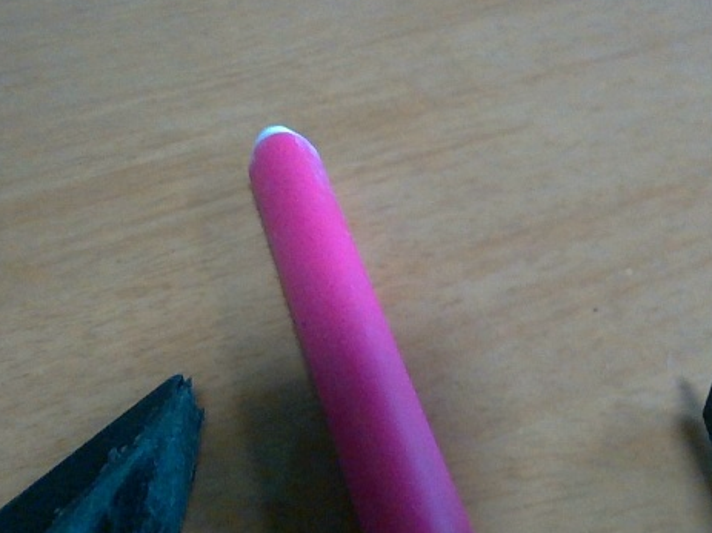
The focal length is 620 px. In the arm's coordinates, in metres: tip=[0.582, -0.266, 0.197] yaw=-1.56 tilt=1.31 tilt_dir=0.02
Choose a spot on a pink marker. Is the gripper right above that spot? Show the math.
Pink marker: pixel (356, 398)
Spot straight below the gripper: (436, 428)
Offset right in the picture: about -0.013 m
Offset up in the picture: about -0.002 m
Picture right, in the arm's axes = (cos(yaw), sin(yaw)) = (cos(-1.56), sin(-1.56)) = (0.011, -1.000)
Picture up, in the arm's axes = (-sin(yaw), cos(yaw)) = (1.000, 0.011)
Move = offset right * picture right + offset up * picture up = -0.013 * (0.011, -1.000) + (-0.002) * (1.000, 0.011) = (-0.002, 0.013) m
Goal = tip + move = (0.582, -0.266) + (-0.002, 0.013) = (0.580, -0.253) m
Distance to move = sqrt((-0.002)^2 + 0.013^2) = 0.013 m
Lined up (within 0.02 m)? 0.013 < 0.02, so yes
